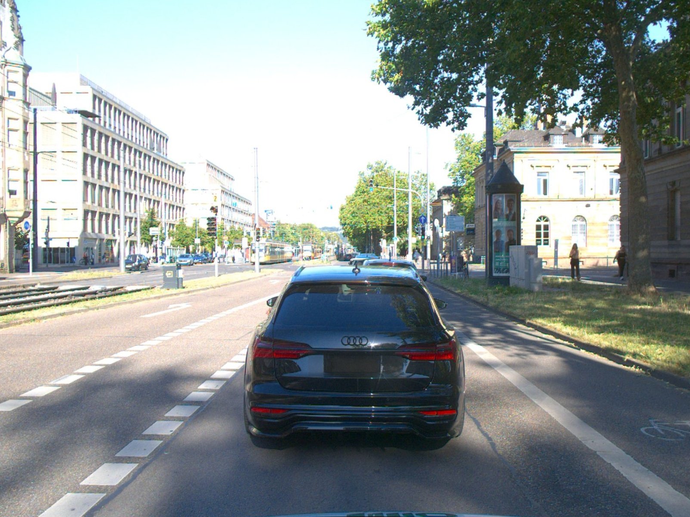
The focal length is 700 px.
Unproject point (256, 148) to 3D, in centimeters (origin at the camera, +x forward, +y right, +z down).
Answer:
(5039, -635, -753)

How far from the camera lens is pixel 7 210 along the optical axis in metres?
52.9

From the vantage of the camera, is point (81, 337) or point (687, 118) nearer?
point (81, 337)

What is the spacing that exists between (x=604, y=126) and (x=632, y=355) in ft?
57.5

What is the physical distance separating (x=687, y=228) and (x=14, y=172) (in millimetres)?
46779

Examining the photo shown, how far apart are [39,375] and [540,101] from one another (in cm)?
1965

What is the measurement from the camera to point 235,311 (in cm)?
1874

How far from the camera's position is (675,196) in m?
30.7

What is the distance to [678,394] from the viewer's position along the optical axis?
25.9 feet

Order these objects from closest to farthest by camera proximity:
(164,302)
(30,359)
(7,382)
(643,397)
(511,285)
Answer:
(643,397), (7,382), (30,359), (164,302), (511,285)

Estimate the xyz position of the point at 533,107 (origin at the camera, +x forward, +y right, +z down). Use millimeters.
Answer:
(26203, 7153, -5448)

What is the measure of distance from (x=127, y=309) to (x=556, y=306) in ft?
37.8

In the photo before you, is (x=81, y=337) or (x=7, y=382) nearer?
(x=7, y=382)

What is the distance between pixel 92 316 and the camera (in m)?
16.7

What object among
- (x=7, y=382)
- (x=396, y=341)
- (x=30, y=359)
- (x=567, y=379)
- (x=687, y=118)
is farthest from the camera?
(x=687, y=118)

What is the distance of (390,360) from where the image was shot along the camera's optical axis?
17.1 ft

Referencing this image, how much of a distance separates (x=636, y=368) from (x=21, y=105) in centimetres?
5399

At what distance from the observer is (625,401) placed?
7508 millimetres

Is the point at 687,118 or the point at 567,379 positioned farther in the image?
the point at 687,118

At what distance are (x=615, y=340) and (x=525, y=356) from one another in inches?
73.1

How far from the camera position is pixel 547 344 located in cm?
1267

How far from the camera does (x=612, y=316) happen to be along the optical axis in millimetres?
15455

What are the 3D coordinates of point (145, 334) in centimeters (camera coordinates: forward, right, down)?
(1326, -376, 136)
